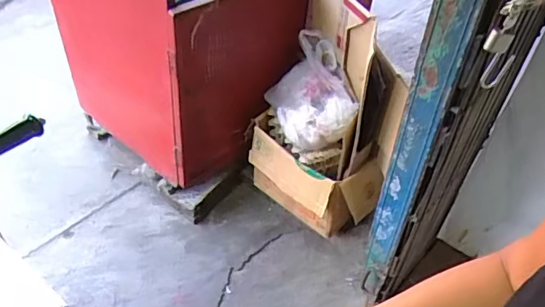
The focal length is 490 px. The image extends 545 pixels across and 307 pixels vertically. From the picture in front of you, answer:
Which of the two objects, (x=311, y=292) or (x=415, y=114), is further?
(x=311, y=292)

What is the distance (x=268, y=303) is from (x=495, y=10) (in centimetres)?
110.6

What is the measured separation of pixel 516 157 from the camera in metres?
1.28

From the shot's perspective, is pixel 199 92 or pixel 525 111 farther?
pixel 199 92

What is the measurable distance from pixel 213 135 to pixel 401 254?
2.290 feet

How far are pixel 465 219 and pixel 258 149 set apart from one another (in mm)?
705

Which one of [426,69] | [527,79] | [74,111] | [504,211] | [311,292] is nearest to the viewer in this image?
[426,69]

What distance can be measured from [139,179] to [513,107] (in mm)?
1243

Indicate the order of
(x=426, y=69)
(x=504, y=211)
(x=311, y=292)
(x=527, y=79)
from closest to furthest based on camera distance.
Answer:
(x=426, y=69) < (x=527, y=79) < (x=504, y=211) < (x=311, y=292)

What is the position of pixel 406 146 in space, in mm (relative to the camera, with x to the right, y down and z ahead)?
(300, -13, 1091)

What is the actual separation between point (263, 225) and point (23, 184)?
896 mm

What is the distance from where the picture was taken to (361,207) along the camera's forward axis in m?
1.52

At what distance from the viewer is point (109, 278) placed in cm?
158.3

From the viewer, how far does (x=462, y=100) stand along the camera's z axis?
0.90 m

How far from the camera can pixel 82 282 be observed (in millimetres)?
1569

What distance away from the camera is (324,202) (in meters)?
1.46

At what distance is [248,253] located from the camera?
1.67 m

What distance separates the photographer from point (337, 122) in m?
1.41

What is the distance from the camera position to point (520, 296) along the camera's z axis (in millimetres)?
273

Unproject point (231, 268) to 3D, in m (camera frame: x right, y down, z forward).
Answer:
(-0.135, 0.384, 1.612)

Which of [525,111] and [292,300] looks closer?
[525,111]

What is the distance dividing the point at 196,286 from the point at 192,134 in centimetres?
48.4

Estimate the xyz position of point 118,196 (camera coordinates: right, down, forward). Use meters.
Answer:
(-0.559, 0.159, 1.803)
